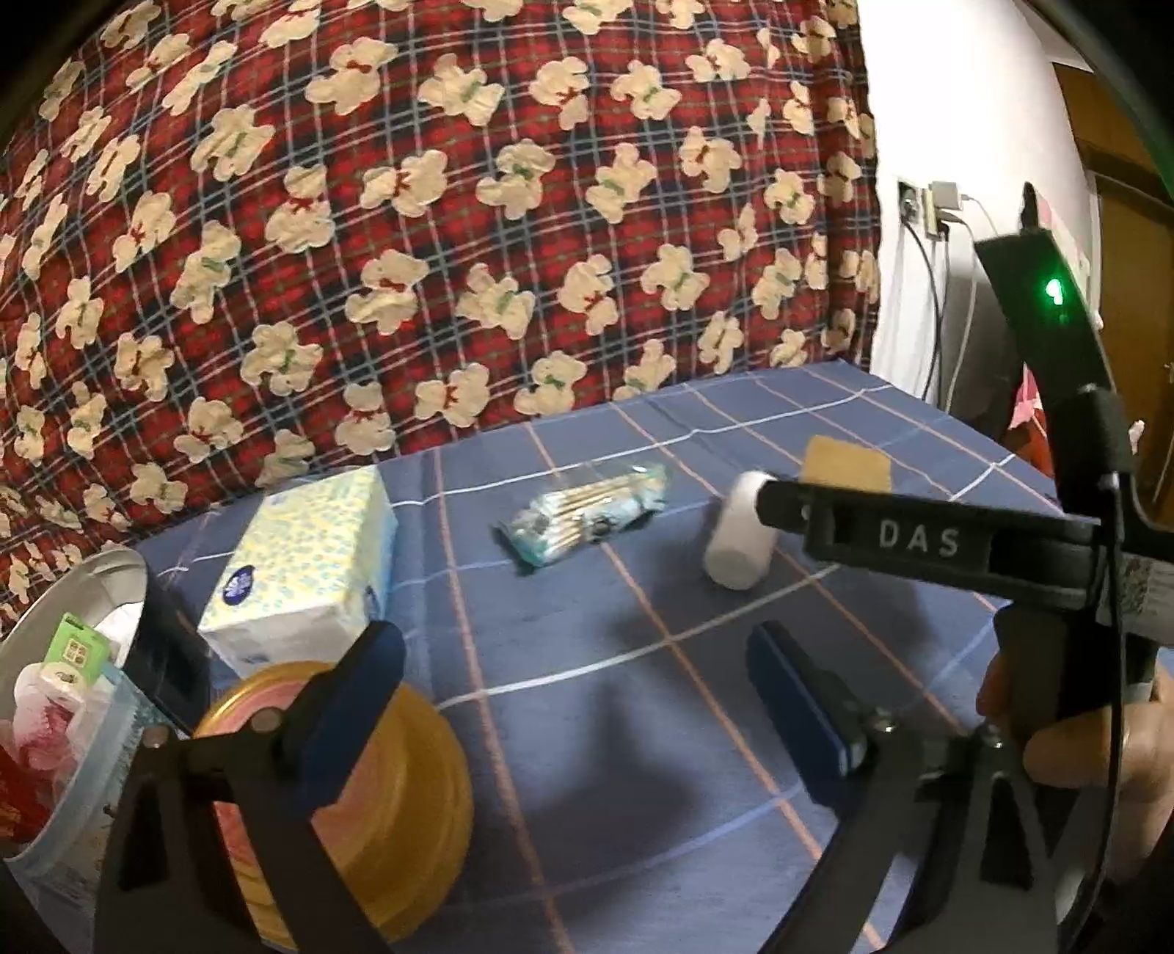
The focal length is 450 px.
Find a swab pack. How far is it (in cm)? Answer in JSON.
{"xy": [587, 517], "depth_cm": 24.8}
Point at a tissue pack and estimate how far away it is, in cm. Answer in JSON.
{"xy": [304, 569], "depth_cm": 18.6}
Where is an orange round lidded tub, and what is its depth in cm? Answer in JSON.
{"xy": [410, 801], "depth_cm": 10.2}
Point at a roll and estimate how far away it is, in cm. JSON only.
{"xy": [737, 543], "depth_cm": 21.2}
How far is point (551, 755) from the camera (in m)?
0.158
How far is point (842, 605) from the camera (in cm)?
20.2
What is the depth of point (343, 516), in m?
0.222
